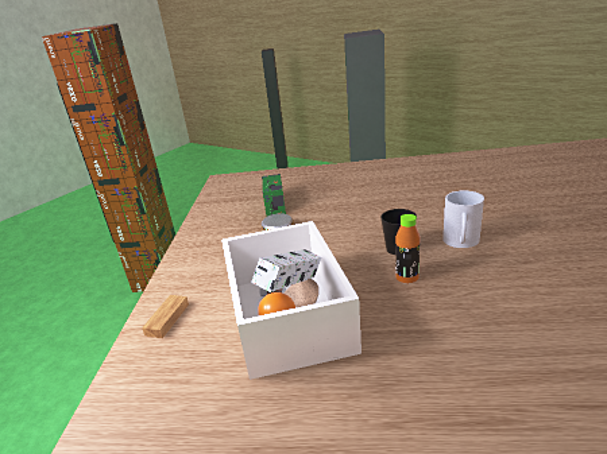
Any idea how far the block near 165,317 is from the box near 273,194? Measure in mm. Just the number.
513

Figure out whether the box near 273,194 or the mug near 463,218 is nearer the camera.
mug

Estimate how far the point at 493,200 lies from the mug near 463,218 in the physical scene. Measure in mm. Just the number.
310

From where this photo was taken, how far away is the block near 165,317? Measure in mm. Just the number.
909

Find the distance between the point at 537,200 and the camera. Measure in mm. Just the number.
1247

